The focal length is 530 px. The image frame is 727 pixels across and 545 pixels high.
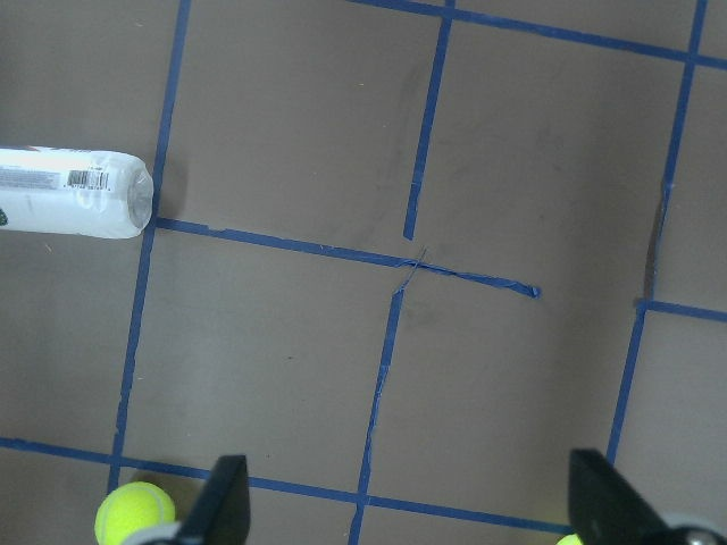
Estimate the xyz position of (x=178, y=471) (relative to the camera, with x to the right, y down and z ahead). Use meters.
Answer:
(-0.182, 0.193, 0.514)

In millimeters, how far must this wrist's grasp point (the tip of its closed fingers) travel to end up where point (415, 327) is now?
351

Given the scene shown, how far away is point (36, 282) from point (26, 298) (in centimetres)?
1.8

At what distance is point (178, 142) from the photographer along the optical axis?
19.50 inches

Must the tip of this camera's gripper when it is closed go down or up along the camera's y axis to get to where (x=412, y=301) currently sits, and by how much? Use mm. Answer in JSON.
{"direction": "up", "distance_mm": 32}

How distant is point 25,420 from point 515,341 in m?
0.48

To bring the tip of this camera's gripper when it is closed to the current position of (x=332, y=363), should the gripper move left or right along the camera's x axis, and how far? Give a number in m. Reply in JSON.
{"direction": "left", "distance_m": 0.044}

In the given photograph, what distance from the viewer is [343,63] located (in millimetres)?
492

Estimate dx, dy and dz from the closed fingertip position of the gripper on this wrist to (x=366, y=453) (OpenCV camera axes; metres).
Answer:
(-0.011, 0.118, 0.356)

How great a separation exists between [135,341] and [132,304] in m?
0.04

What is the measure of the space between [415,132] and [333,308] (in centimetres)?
18.4

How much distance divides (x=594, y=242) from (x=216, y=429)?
408 mm

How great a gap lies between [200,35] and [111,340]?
29.9 centimetres

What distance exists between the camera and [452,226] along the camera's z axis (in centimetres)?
50.4

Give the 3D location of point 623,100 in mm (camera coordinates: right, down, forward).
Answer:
(244, -165, 498)

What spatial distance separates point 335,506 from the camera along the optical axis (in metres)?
0.52

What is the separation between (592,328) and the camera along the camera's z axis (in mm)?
512

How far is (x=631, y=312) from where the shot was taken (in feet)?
1.68

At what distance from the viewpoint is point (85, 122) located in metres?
0.49

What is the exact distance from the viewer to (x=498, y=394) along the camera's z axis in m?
0.52

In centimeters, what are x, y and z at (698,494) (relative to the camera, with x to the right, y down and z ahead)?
(33.3, 22.0, 52.4)

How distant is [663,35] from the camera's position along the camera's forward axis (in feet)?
1.62
